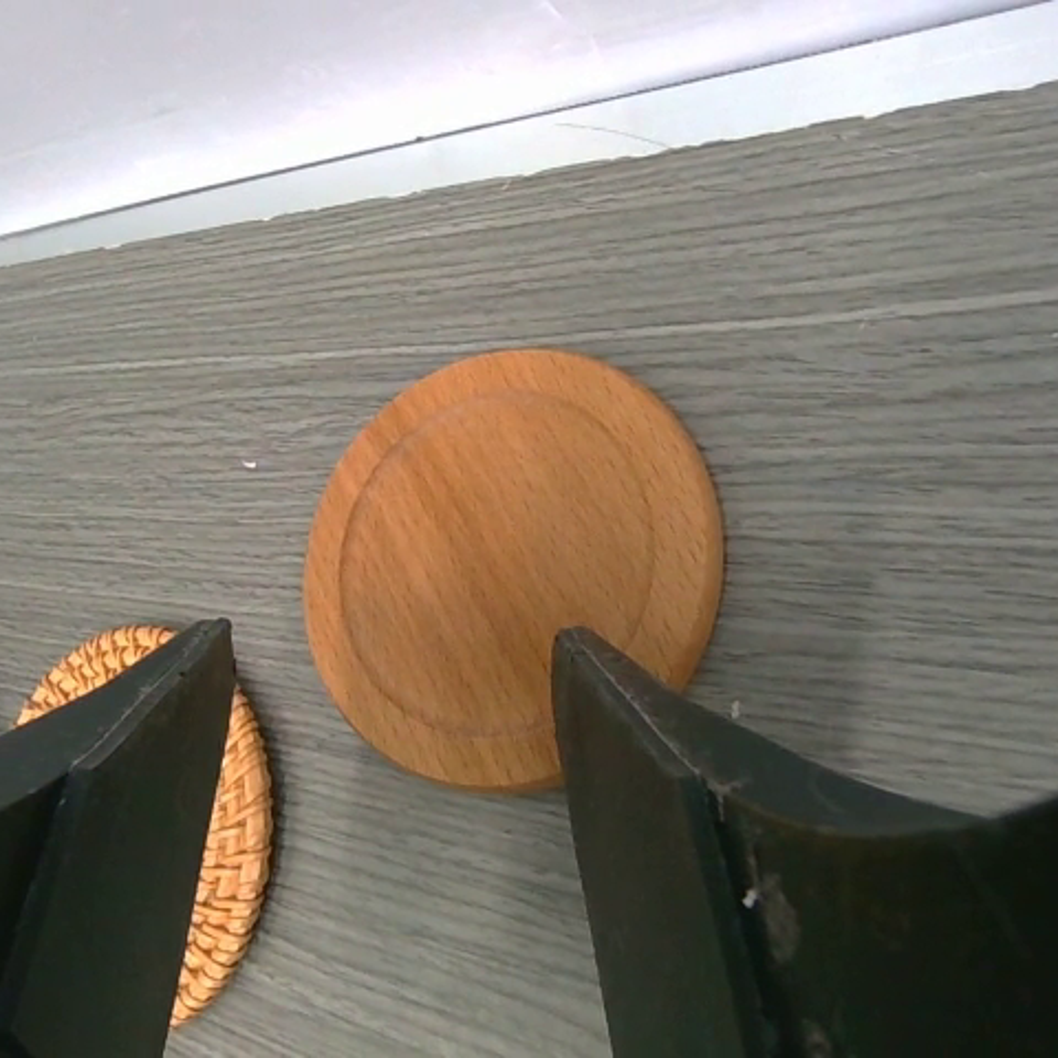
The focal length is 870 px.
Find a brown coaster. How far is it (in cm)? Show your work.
Pixel: (525, 497)
Edge pixels: (333, 696), (684, 432)
Span in the image = √((684 - 333)² + (696 - 432)²) = 439 px
Physical span ≈ 8.8 cm
Depth = focal length × physical span / span in the image = 870 × 8.8 / 439 = 17.4 cm
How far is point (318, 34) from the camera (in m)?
0.203
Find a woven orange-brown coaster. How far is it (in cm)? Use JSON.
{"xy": [241, 825], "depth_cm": 18.9}
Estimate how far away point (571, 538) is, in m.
0.165
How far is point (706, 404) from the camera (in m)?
0.162
